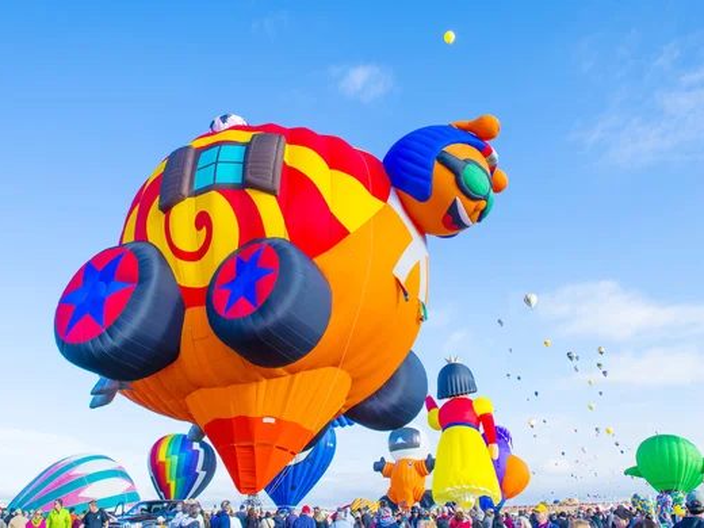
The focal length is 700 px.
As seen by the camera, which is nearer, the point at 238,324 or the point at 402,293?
the point at 238,324

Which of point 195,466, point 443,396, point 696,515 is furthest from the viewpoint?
point 195,466

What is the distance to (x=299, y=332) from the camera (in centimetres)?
796

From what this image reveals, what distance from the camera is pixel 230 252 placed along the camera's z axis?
8.74 m

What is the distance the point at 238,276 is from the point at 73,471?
37.5 feet

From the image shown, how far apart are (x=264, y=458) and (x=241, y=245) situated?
272 centimetres

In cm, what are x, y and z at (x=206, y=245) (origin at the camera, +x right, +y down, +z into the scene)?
(-183, -23, 885)

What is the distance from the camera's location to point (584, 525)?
3.50m

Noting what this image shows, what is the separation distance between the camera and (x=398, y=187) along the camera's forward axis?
9.79 meters

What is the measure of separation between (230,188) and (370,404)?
4.01m

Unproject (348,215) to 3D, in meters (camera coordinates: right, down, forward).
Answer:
(-0.04, -0.62, 9.09)

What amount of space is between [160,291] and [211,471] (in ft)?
39.7

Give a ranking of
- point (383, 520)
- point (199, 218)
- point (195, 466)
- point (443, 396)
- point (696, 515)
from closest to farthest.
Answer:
point (696, 515) → point (383, 520) → point (199, 218) → point (443, 396) → point (195, 466)

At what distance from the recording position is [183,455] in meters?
18.5

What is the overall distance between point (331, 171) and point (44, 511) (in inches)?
487

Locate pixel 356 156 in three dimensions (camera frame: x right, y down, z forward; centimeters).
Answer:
(7, -152, 988)

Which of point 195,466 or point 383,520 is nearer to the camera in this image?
point 383,520

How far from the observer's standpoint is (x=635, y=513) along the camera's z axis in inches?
463

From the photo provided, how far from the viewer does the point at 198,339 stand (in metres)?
8.67

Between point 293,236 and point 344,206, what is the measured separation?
0.80 meters

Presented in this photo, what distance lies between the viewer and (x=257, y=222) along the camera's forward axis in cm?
882

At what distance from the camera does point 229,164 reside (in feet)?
30.1

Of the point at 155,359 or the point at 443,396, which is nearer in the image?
the point at 155,359
